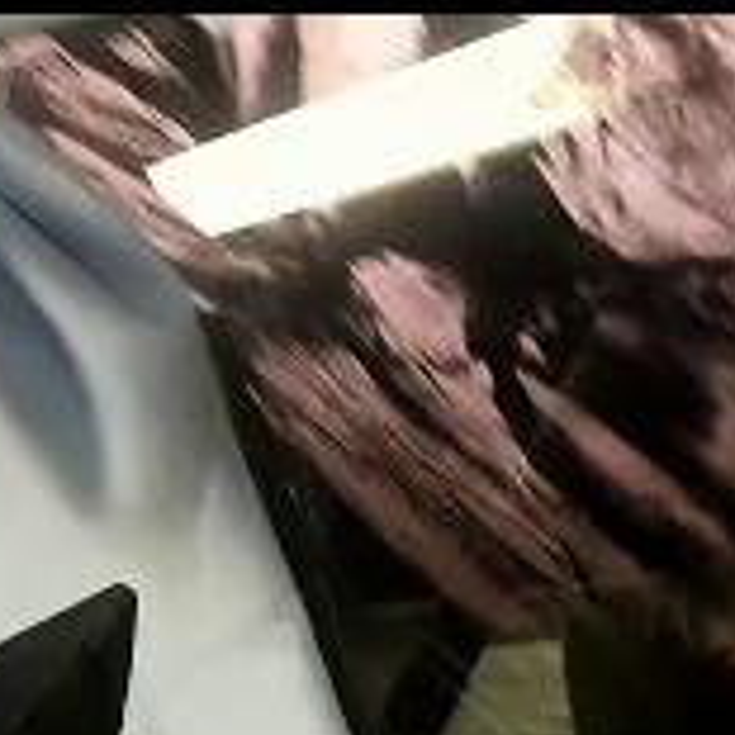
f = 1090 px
the spot at <528, 448> depth value: 11 inches
the spot at <599, 372> camera range: 10 inches
the spot at <35, 642> camera distance: 5 inches
viewer distance to the spot at <64, 187>: 11 inches
